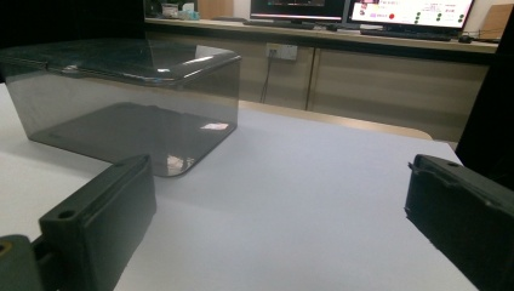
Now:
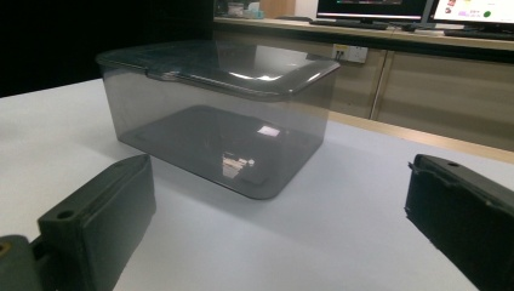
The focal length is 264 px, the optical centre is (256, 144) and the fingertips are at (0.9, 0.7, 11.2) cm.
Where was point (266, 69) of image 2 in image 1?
[164, 59]
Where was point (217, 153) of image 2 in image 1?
[134, 143]
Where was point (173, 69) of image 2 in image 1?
[74, 62]
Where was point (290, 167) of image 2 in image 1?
[197, 148]
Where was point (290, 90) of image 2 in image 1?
[185, 76]
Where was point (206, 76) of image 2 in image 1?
[105, 68]
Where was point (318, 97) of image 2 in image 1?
[225, 87]
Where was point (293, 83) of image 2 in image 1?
[189, 70]
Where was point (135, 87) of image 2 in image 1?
[39, 84]
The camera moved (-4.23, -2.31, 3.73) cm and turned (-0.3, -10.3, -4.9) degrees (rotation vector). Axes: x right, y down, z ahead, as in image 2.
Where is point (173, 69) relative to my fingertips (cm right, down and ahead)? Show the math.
Match in image 1: (74, 62)
Lens distortion: small
With the camera's turn undone = (74, 62) rotated by (0.3, 10.3, 4.9) degrees = (143, 56)
Shift in x = 143 - 173 = -30 px
Pixels from centre = 143 - 256 = -113 px
Depth = (focal length * move right - pixels from centre * move ahead) / shift = (264 * (-4.23) - (-113) * 3.73) / (-30) = (-1116.72 - (-421.49)) / (-30) = -695.23 / (-30) = 23.2 cm
Right of the camera = (x - centre x) * depth / focal length = (173 - 256) * 23.2 / 264 = -7.3 cm
Down from the camera = (y - centre y) * depth / focal length = (69 - 144) * 23.2 / 264 = -6.6 cm
Offset = (right, down, depth) - fingertips = (-7.3, -6.6, 23.2) - (0.9, 0.7, 11.2) = (-8.2, -7.3, 12.0) cm
Between the fingers? no
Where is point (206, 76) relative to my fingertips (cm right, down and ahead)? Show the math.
Match in image 1: (105, 68)
Lens distortion: small
With the camera's turn undone = (105, 68) rotated by (0.3, 10.3, 4.9) degrees = (169, 63)
Shift in x = 169 - 206 = -37 px
Pixels from centre = 169 - 256 = -87 px
Depth = (focal length * move right - pixels from centre * move ahead) / shift = (264 * (-4.23) - (-87) * 3.73) / (-37) = (-1116.72 - (-324.51)) / (-37) = -792.21 / (-37) = 21.4 cm
Right of the camera = (x - centre x) * depth / focal length = (206 - 256) * 21.4 / 264 = -4.1 cm
Down from the camera = (y - centre y) * depth / focal length = (76 - 144) * 21.4 / 264 = -5.5 cm
Offset = (right, down, depth) - fingertips = (-4.1, -5.5, 21.4) - (0.9, 0.7, 11.2) = (-5.0, -6.2, 10.2) cm
Between the fingers? no
